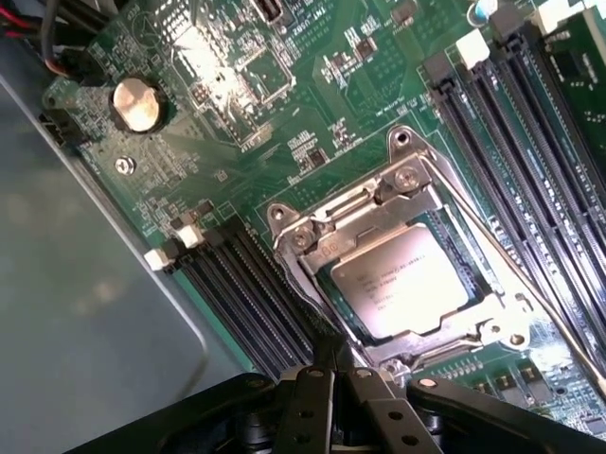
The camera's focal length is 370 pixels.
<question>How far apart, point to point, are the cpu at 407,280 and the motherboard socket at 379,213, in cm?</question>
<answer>2.9 centimeters</answer>
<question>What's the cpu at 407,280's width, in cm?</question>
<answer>4.2 centimeters</answer>
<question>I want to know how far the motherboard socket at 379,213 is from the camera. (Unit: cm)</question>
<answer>13.7 centimeters</answer>
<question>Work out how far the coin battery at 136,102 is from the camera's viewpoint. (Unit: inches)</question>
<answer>5.7 inches</answer>
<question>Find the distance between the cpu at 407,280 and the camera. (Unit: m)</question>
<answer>0.143 meters</answer>
